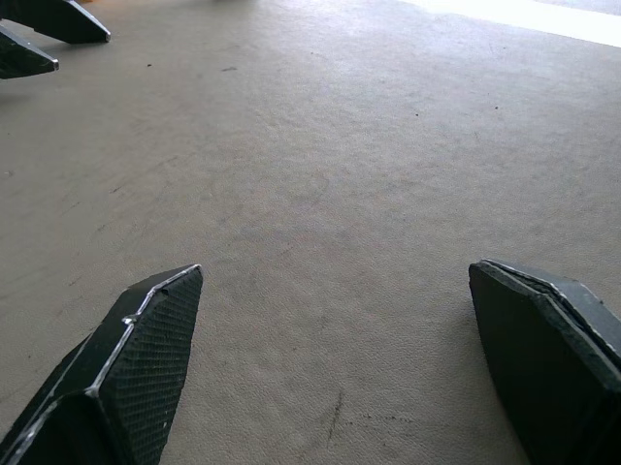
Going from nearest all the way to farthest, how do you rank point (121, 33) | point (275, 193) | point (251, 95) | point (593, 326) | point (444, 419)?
point (593, 326) → point (444, 419) → point (275, 193) → point (251, 95) → point (121, 33)

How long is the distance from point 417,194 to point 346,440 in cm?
8.5

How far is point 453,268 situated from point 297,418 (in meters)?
0.061

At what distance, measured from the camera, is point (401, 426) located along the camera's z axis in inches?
3.27

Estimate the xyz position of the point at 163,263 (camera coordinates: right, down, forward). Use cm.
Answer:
(-4.4, 1.0, 11.7)

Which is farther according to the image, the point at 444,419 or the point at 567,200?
the point at 567,200

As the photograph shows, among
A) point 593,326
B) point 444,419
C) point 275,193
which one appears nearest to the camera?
point 593,326

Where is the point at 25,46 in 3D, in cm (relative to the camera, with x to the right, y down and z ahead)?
(-15.3, -10.1, 20.7)

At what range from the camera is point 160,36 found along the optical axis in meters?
0.264

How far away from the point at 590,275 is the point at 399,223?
5.5cm

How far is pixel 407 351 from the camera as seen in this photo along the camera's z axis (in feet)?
0.307

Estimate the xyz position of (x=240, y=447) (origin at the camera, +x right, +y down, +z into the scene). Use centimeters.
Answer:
(-1.4, 4.6, 8.1)

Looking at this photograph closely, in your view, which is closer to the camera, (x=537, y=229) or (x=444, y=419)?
(x=444, y=419)

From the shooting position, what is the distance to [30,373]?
0.092 metres

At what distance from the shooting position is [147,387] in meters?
0.069

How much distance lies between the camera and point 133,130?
17.5cm

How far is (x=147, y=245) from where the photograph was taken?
0.123m

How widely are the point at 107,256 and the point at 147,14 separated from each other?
266 millimetres

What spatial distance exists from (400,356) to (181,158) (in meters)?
0.115

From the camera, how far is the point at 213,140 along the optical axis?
0.166 m

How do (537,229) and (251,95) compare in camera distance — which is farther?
(251,95)

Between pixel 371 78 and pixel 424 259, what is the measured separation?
0.411 feet

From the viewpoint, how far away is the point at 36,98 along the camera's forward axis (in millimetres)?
202
